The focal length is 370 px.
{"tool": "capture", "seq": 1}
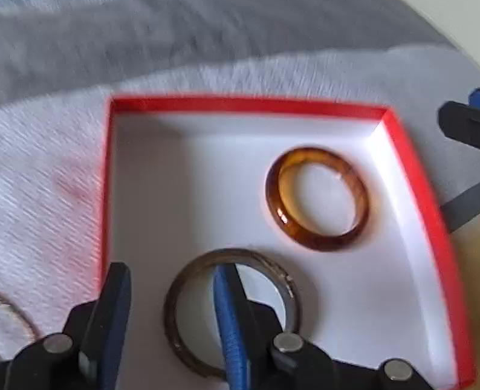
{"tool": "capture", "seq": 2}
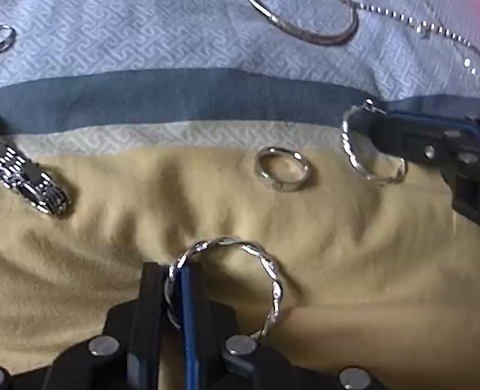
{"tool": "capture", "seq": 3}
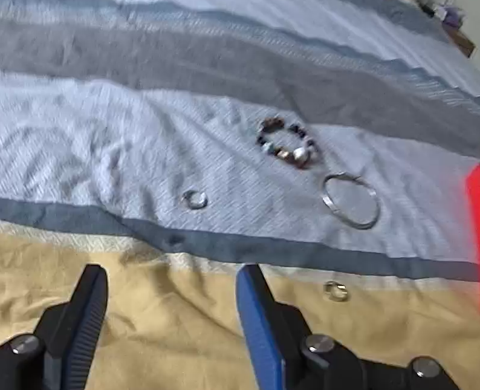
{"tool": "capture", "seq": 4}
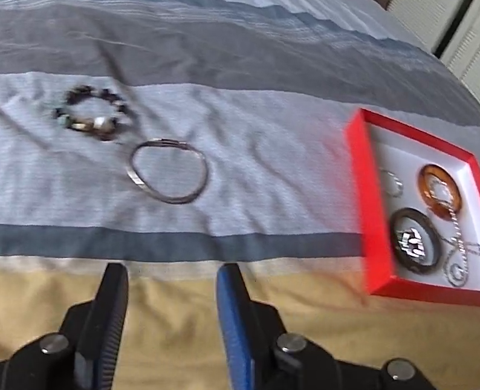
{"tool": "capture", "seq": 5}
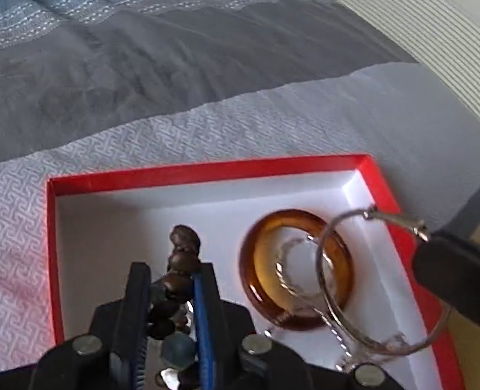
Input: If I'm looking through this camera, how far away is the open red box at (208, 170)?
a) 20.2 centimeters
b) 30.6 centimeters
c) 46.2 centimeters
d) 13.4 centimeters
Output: a)
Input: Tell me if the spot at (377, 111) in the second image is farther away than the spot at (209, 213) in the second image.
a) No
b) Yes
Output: b)
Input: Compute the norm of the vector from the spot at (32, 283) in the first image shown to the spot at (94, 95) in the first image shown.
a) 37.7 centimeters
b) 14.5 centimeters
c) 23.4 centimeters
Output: b)
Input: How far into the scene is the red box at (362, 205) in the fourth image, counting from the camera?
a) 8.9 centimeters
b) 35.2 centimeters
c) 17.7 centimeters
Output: b)
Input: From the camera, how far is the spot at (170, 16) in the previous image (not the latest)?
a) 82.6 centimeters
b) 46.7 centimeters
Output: b)
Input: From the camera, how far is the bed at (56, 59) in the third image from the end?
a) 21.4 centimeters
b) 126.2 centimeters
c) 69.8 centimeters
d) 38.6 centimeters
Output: d)
